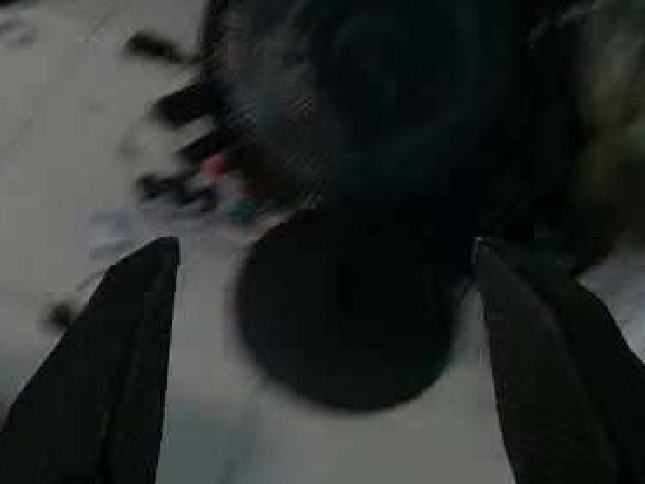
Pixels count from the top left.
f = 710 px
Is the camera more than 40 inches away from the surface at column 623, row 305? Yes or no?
No
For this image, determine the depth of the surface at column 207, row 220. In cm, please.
Around 105.3 centimeters.
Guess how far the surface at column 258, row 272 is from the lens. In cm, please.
Depth: 99.7 centimeters.
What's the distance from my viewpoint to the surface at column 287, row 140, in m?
0.659 meters or so.
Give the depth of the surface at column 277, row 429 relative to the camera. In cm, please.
Approximately 90.1 centimeters.
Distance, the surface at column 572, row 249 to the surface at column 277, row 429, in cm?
The distance is about 42.0 centimeters.
